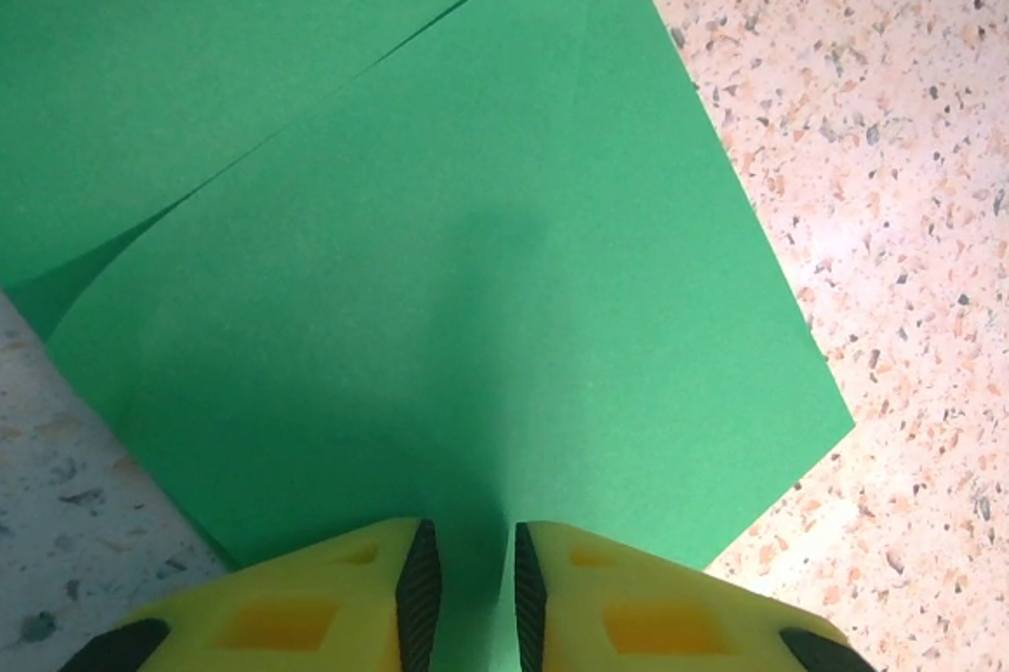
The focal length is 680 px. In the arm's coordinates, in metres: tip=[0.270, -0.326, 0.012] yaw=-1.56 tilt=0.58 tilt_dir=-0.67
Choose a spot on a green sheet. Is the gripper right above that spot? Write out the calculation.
Green sheet: pixel (472, 291)
Going straight down, the gripper lands at: (463, 544)
Error right in the picture ≈ 0.000 m
Error up in the picture ≈ 0.036 m
Picture right, in the arm's axes = (cos(yaw), sin(yaw)) = (cos(-1.56), sin(-1.56)) = (0.011, -1.000)
Picture up, in the arm's axes = (-sin(yaw), cos(yaw)) = (1.000, 0.011)
Move = error right · picture right + error up · picture up = 0.000 · (0.011, -1.000) + 0.036 · (1.000, 0.011) = (0.036, 0.000) m
Target = tip + move = (0.270, -0.326) + (0.036, 0.000) = (0.306, -0.326) m
Distance to move = √(0.036² + 0.000²) = 0.036 m
Lined up (within 0.02 m)? 0.036 ≥ 0.02, so no
